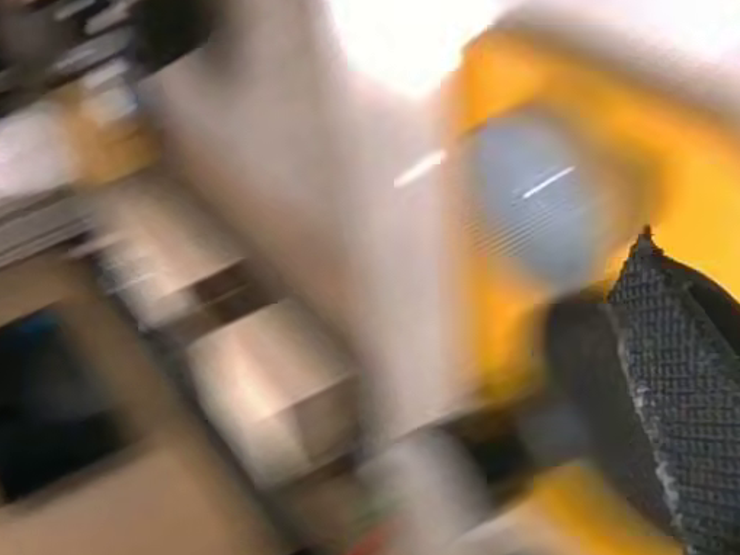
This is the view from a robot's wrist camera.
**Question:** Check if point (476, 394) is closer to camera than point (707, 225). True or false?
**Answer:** false

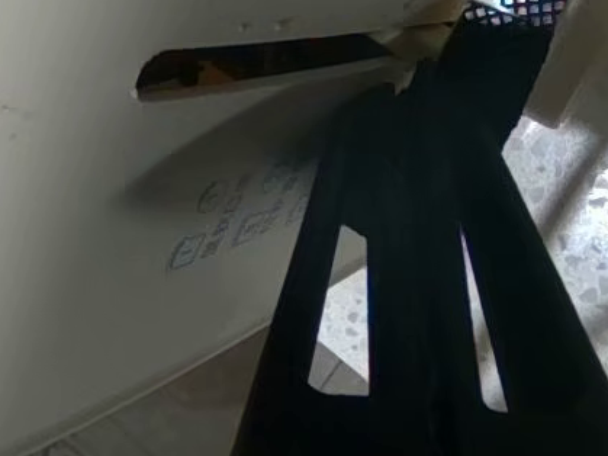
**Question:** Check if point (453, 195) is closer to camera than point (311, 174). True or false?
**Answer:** true

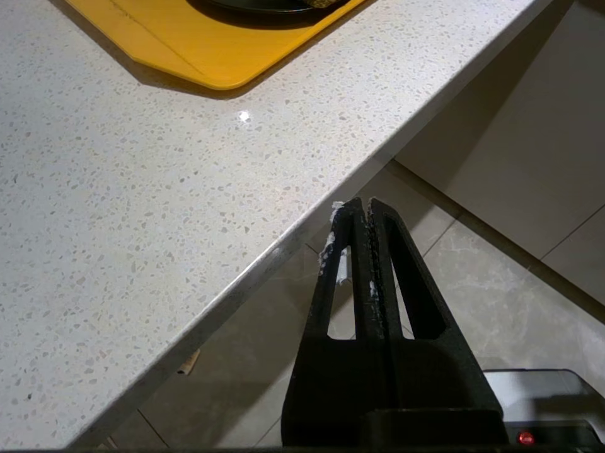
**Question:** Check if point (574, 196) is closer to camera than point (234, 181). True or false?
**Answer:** false

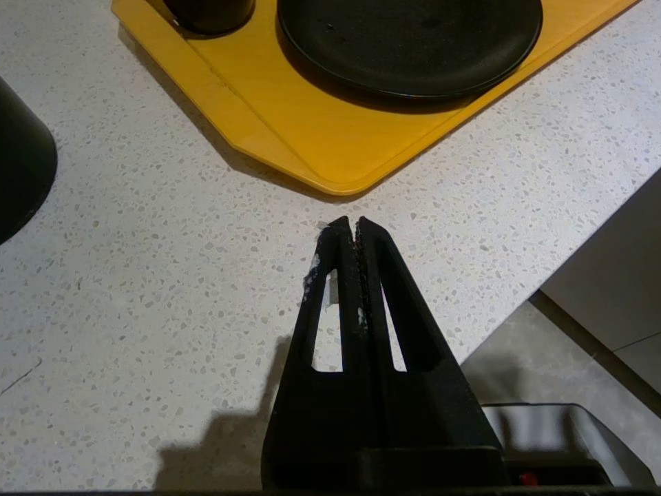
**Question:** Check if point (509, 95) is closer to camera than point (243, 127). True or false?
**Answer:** false

